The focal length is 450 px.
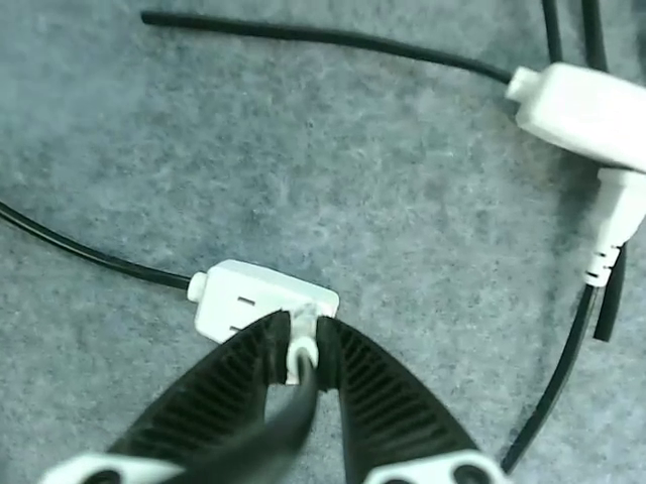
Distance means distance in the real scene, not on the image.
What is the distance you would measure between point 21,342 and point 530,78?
0.736ft

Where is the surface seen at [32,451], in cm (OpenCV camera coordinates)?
(-13.8, 9.5, 20.6)

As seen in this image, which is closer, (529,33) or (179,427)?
(179,427)

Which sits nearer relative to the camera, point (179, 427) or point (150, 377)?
point (179, 427)

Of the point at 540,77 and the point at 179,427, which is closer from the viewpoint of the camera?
the point at 179,427

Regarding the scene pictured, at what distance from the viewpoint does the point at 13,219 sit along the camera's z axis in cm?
18.7

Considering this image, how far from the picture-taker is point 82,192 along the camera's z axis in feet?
0.598

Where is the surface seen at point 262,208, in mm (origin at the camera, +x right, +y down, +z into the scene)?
(-28, -13, 176)

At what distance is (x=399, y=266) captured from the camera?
6.87 inches

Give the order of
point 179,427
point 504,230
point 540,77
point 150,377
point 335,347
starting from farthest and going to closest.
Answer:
point 150,377 → point 504,230 → point 540,77 → point 335,347 → point 179,427

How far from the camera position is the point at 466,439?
0.083 m

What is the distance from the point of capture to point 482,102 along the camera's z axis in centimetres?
16.1

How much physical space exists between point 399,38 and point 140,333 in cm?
15.4

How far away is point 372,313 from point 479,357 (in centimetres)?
4.5

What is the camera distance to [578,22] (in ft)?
0.504

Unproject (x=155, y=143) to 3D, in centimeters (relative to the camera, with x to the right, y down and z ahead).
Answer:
(-6.9, -3.8, 17.6)

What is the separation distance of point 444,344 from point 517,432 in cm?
4.6

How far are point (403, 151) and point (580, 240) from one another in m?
0.072

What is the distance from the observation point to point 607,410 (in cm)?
17.6

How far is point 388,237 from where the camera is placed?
0.173 m

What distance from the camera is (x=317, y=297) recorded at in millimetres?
154

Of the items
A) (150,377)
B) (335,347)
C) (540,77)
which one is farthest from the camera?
(150,377)

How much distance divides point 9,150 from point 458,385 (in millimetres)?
202
